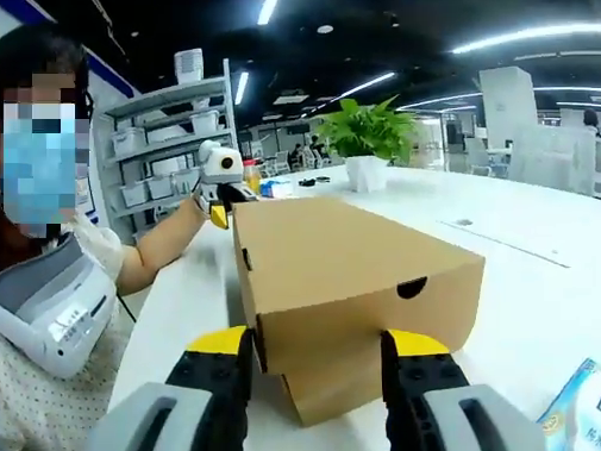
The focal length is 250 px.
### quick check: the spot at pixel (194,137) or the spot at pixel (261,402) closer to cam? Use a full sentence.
Checking the spot at pixel (194,137) against the spot at pixel (261,402), the one with less depth is the spot at pixel (261,402).

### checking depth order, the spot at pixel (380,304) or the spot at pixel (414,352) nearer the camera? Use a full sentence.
The spot at pixel (380,304) and the spot at pixel (414,352) differ in depth, and the closer of them is the spot at pixel (414,352).

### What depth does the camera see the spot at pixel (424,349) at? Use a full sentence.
Judging by eye, the spot at pixel (424,349) is 83 millimetres from the camera.

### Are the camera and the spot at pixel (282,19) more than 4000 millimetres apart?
Nope

